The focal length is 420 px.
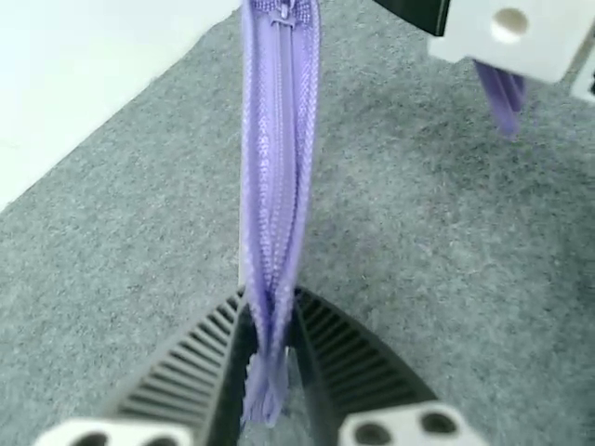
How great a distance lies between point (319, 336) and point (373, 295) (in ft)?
0.637

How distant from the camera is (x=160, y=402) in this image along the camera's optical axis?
8.2cm

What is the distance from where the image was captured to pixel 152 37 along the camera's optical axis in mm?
487

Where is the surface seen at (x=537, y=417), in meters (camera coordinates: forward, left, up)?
(0.230, -0.132, -0.106)

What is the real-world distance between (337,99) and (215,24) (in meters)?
0.234

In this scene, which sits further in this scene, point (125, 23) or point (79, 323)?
point (125, 23)

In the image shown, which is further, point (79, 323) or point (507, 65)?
point (79, 323)

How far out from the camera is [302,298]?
12.0 centimetres

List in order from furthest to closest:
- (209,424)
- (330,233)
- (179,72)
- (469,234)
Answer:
(179,72)
(330,233)
(469,234)
(209,424)

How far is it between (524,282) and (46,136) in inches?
18.39

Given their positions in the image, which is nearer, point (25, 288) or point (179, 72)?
point (25, 288)

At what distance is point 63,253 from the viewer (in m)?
0.388

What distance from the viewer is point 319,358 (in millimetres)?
95

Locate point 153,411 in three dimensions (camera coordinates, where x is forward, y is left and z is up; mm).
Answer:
(80, 27, -35)

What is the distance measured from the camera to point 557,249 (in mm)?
274

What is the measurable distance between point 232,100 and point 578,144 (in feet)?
1.026

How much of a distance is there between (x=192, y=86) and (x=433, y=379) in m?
0.386

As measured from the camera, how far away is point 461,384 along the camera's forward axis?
0.248 m

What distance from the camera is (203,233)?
357 millimetres

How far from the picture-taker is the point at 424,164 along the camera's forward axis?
336 mm

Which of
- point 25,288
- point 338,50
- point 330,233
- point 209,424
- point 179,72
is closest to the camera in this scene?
point 209,424

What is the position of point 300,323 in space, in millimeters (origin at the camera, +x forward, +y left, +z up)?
(109, -1, -26)

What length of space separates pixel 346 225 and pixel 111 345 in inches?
7.98
